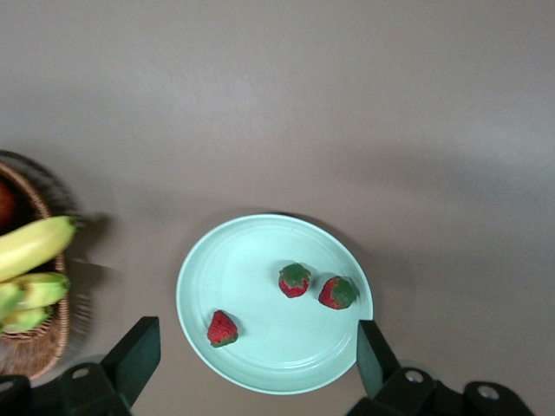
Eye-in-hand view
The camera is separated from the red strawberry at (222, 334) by 35 cm.
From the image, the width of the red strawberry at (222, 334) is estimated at 3 cm.
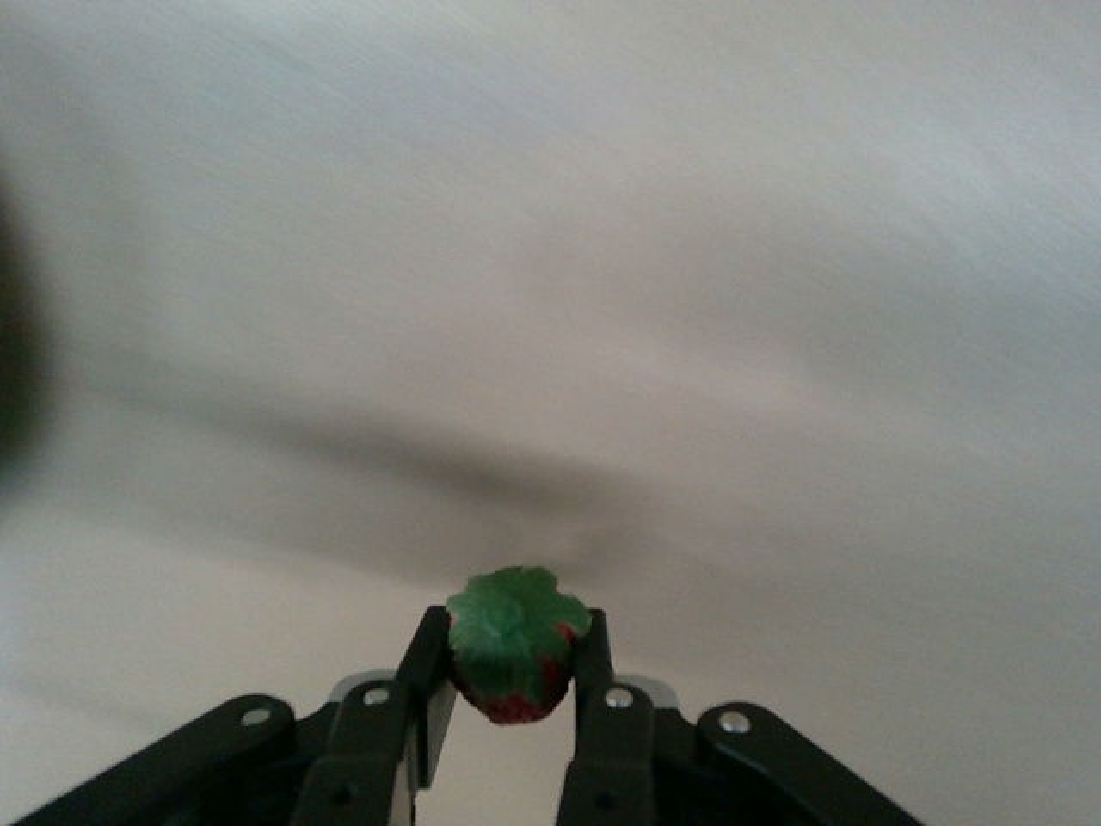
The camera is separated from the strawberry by 14 cm.
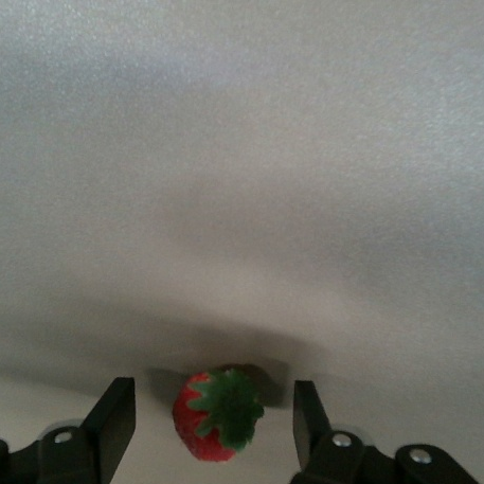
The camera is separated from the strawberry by 14 cm.
